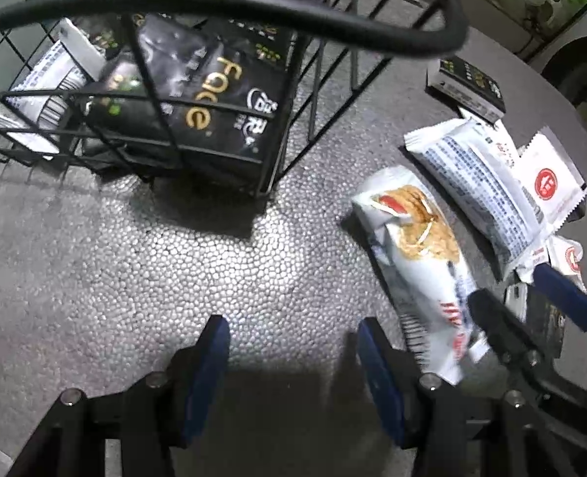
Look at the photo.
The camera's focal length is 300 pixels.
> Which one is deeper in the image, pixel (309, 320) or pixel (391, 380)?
Pixel (309, 320)
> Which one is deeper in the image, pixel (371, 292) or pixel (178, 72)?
Pixel (371, 292)
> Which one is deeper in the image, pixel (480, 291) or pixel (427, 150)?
Pixel (427, 150)
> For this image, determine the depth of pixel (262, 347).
12.8 centimetres
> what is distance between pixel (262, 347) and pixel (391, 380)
6.5 centimetres
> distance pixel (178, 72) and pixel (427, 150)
13.4 centimetres
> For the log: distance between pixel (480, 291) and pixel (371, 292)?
5.4 centimetres
